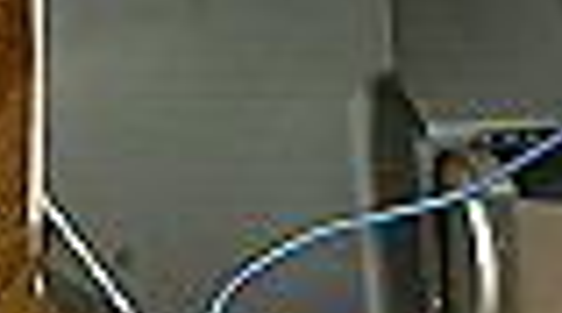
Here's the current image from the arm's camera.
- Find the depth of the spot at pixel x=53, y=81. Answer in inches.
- about 16.2 inches
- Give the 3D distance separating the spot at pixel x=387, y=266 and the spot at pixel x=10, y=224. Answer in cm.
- about 44.3 centimeters
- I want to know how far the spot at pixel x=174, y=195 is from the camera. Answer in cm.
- about 40.8 centimeters
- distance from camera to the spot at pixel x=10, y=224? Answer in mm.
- about 696 millimeters
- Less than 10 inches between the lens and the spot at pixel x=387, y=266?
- no
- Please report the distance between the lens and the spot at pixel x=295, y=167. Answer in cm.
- about 41.3 centimeters
